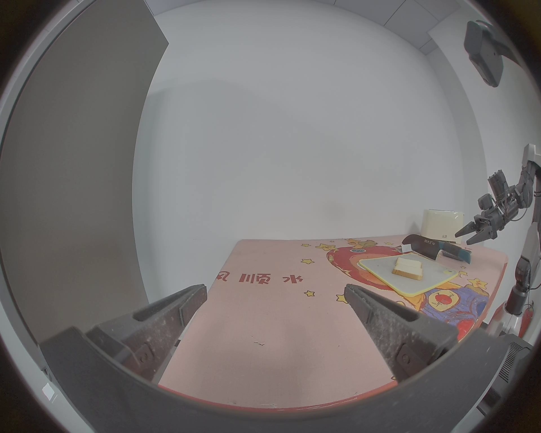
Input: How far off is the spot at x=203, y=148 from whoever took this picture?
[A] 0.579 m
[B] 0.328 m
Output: A
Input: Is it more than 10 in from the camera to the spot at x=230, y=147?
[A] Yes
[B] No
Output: A
